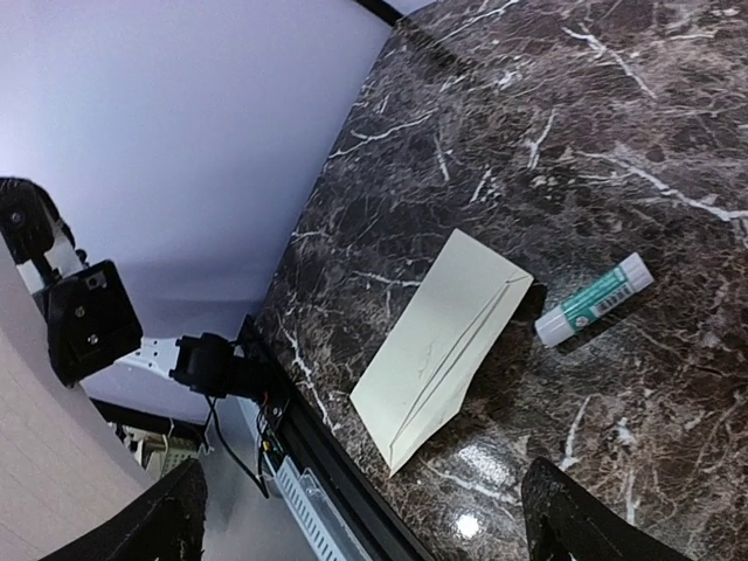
[request] The teal label is the goal: which vertical direction on screen gets the envelope there?
[reply] Up
[request] Camera-relative depth: does the envelope move closer or farther to get to the teal label?
[reply] Closer
[request] The teal label is the target. Which way does the envelope have to move in the image to reach it, right or left?
[reply] Right
